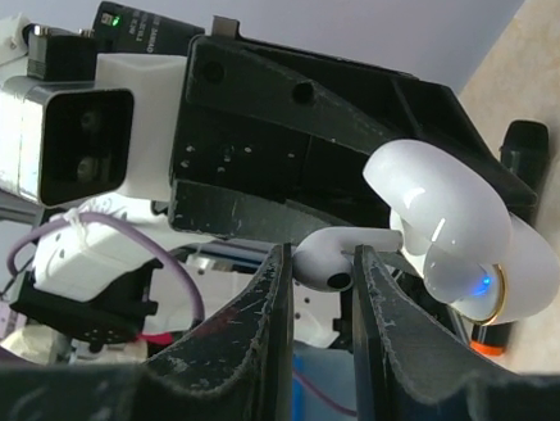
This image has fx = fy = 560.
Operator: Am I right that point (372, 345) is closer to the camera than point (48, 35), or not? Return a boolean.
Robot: true
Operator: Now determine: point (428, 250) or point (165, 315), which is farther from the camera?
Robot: Point (165, 315) is further.
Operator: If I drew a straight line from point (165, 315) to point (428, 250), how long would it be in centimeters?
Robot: approx 43.2 cm
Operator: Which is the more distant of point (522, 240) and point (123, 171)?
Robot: Point (123, 171) sits farther back.
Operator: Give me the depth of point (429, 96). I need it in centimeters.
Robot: Its depth is about 21.0 cm.
